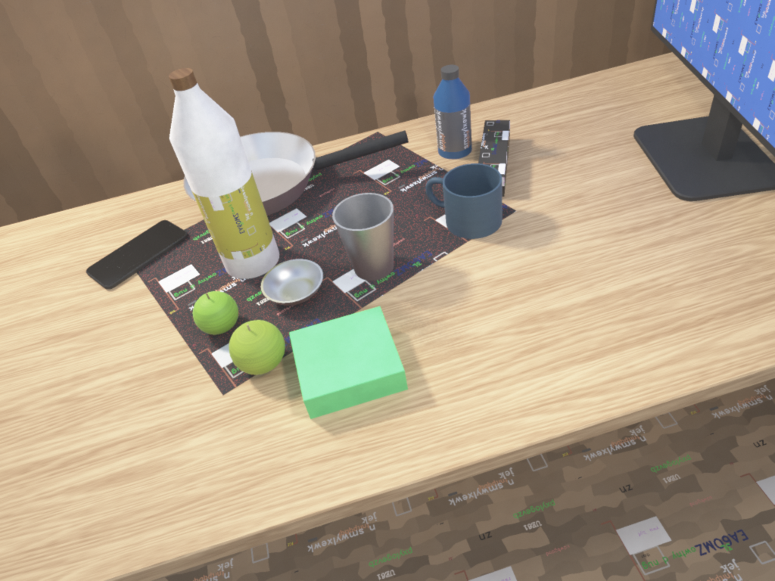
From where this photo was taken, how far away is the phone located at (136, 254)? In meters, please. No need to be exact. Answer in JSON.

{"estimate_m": 1.01}

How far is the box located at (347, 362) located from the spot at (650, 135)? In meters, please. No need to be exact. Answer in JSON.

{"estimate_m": 0.69}

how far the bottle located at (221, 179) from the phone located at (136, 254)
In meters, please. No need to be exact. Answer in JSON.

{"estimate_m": 0.29}

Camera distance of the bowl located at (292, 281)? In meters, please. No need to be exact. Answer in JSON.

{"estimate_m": 0.91}

